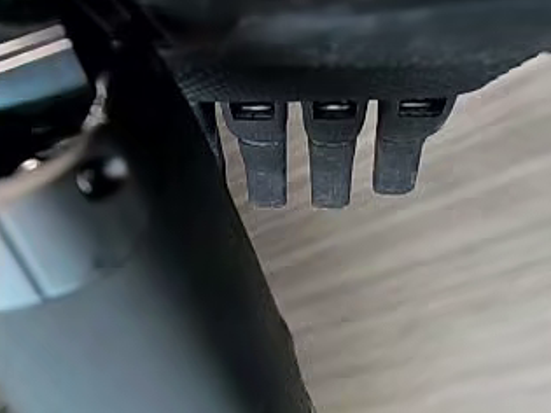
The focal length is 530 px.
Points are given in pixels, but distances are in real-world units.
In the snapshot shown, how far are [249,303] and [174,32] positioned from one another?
3.3 cm

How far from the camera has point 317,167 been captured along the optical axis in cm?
15.5

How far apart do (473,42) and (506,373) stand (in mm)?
653

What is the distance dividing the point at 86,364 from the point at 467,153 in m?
0.68

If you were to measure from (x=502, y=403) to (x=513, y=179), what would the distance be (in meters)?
0.27

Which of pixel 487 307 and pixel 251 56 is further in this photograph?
pixel 487 307

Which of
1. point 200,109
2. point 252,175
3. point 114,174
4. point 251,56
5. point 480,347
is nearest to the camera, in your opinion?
point 114,174

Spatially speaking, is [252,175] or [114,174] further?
[252,175]

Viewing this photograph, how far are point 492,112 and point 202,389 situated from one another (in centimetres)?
67.7

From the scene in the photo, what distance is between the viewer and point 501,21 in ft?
0.19

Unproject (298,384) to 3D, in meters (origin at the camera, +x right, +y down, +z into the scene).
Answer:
(0.003, 0.026, 0.075)

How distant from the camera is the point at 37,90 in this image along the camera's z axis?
5.3 cm

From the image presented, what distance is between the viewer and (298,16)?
5.9 cm

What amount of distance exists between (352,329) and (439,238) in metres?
0.18

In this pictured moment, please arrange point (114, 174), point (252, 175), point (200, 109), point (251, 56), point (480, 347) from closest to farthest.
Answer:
point (114, 174) → point (251, 56) → point (200, 109) → point (252, 175) → point (480, 347)

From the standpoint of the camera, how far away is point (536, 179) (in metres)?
0.62

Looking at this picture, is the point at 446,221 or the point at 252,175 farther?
the point at 446,221

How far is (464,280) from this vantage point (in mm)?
661

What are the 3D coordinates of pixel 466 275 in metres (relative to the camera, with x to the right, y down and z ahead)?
(0.242, 0.088, 0.660)

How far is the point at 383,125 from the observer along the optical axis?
137mm

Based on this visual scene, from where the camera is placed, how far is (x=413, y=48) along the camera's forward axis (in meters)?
0.07

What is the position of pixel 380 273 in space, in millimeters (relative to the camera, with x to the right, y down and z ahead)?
(146, 94, 729)

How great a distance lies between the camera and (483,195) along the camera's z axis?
2.153 feet
